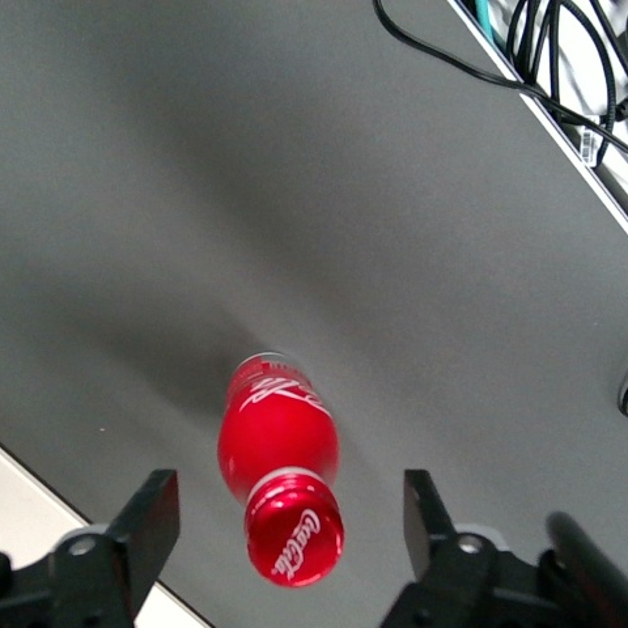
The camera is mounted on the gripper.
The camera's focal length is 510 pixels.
> How far is the red cap located at x=293, y=522 located from the bottle located at x=279, y=444 in cm? No need to be exact.
About 4 centimetres.
> Please compare the bottle located at x=279, y=444 and the red cap located at x=293, y=522 and say which is nearer to the camera.
The red cap.
